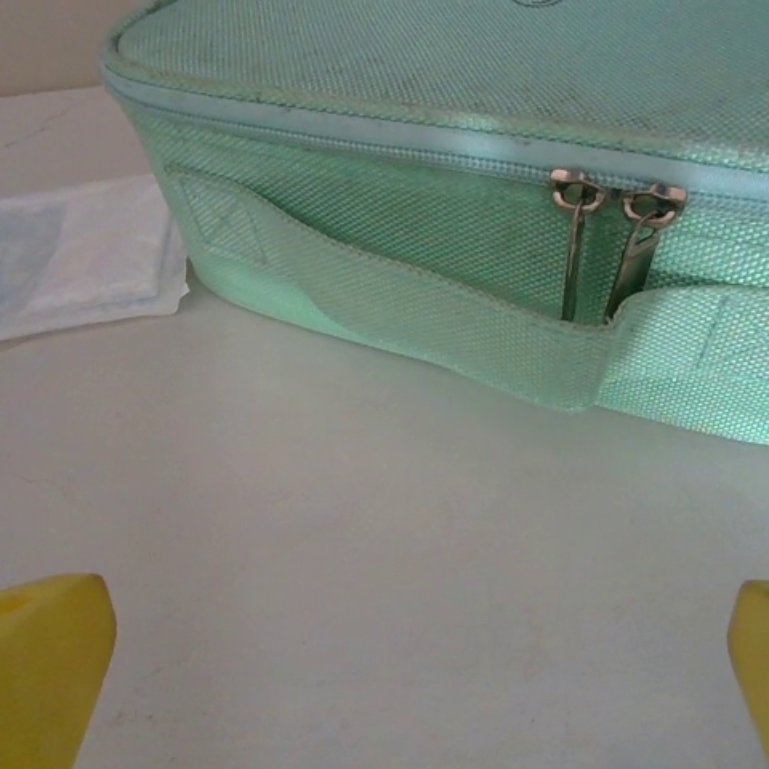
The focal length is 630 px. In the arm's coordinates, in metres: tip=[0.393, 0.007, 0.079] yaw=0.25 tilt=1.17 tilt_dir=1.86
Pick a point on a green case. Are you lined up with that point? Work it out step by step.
Green case: at (547, 241)
Where the gripper would land if lowered straight down: (445, 715)
Error right in the picture ≈ 0.028 m
Error up in the picture ≈ 0.083 m
Picture right, in the arm's axes = (cos(yaw), sin(yaw)) = (cos(0.25), sin(0.25)) = (0.969, 0.247)
Picture up, in the arm's axes = (-sin(yaw), cos(yaw)) = (-0.247, 0.969)
Move = error right × picture right + error up × picture up = 0.028 × (0.969, 0.247) + 0.083 × (-0.247, 0.969) = (0.007, 0.087) m
Goal = tip + move = (0.393, 0.007) + (0.007, 0.087) = (0.400, 0.094) m
Length of the move = √(0.007² + 0.087²) = 0.087 m
Lined up (within 0.02 m)? 0.087 ≥ 0.02, so no
